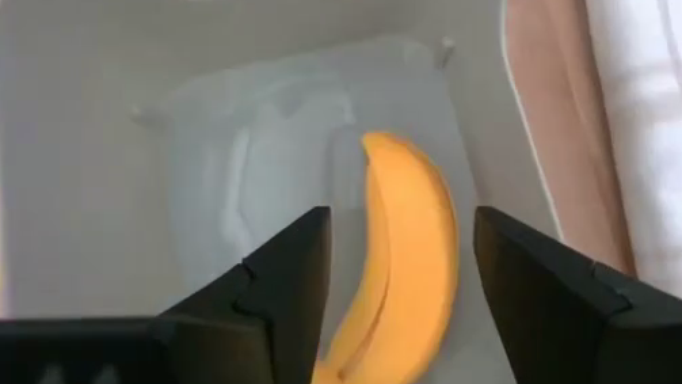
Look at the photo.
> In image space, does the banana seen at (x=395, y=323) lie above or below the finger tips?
In the photo, the banana seen at (x=395, y=323) is below the finger tips.
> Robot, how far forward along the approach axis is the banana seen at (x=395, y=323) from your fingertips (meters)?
0.017 m more.
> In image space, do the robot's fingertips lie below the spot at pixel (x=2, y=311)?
No.
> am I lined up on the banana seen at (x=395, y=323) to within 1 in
No
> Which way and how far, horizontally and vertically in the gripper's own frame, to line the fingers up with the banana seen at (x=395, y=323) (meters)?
Move 0.001 m to the left and 0.044 m down.
